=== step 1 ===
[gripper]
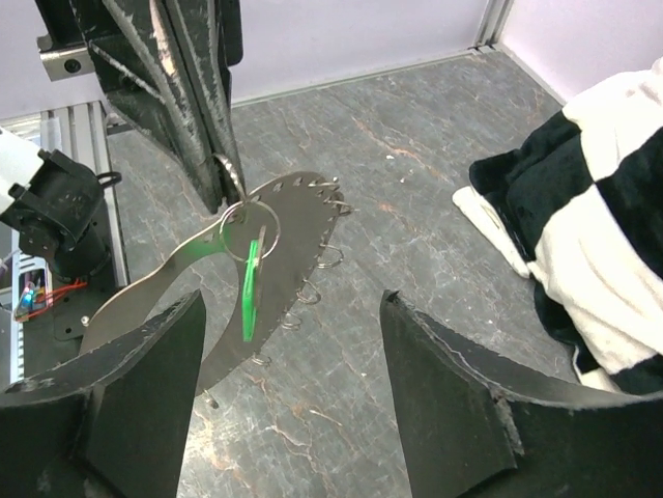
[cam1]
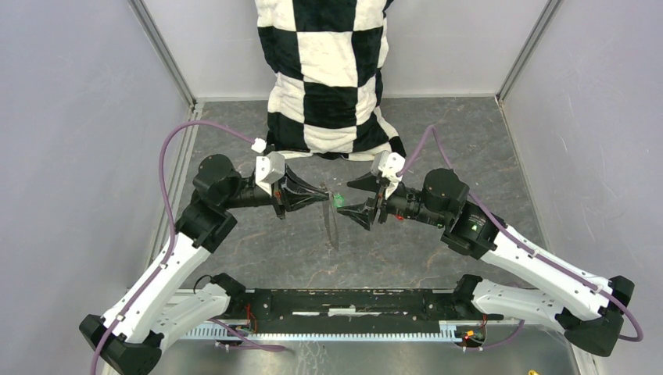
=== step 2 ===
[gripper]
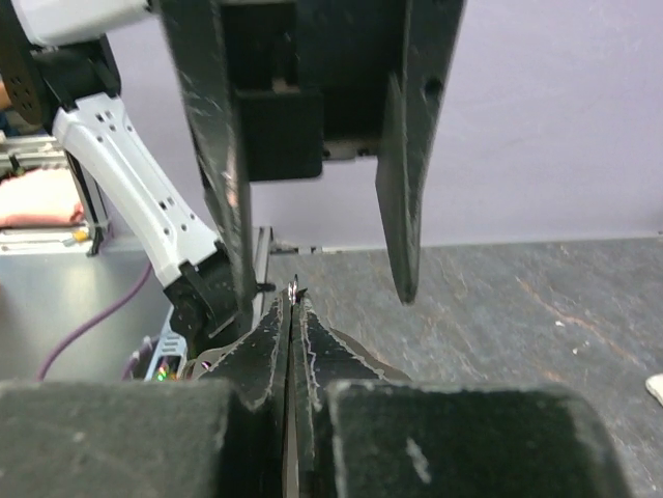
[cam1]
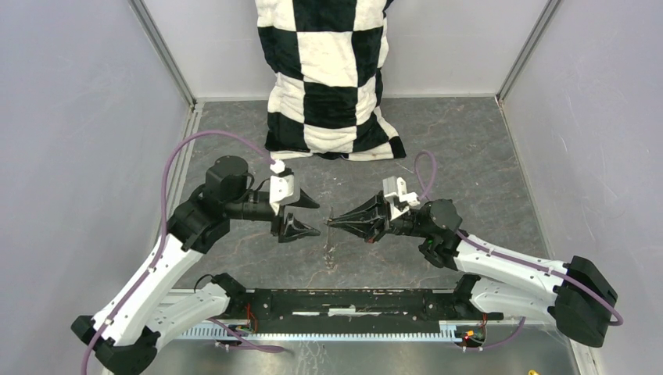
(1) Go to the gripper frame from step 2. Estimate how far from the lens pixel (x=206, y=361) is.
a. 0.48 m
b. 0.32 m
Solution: a. 0.48 m
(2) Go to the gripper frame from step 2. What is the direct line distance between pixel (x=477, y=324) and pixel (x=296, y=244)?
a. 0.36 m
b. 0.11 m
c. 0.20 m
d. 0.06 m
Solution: a. 0.36 m
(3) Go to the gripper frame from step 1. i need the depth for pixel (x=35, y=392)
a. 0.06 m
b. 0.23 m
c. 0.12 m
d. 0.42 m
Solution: a. 0.06 m
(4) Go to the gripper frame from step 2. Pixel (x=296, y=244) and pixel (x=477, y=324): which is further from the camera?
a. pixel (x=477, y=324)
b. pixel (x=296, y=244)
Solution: b. pixel (x=296, y=244)
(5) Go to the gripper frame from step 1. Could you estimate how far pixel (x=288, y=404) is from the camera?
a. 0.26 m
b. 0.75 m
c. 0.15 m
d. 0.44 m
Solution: d. 0.44 m
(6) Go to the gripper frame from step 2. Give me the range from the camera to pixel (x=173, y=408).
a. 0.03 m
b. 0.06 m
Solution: a. 0.03 m
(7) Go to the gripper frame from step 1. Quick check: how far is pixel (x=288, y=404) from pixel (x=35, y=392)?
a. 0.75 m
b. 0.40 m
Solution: b. 0.40 m
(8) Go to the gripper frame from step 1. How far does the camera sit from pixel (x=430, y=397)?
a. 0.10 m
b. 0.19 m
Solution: a. 0.10 m
